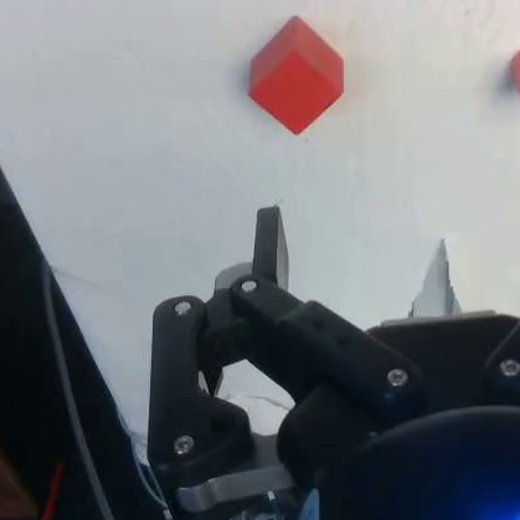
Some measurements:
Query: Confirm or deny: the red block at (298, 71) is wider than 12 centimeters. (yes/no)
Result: No
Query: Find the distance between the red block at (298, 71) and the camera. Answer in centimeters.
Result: 51.6 centimeters
